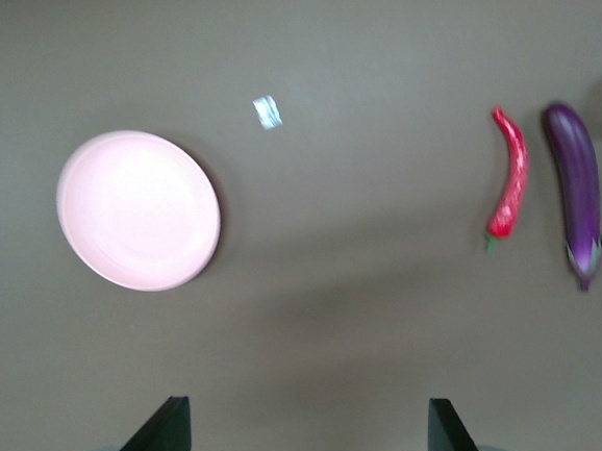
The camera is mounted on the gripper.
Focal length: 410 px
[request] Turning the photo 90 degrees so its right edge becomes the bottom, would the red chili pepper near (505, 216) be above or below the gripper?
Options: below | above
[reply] below
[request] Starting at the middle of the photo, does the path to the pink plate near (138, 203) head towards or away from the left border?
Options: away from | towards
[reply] towards
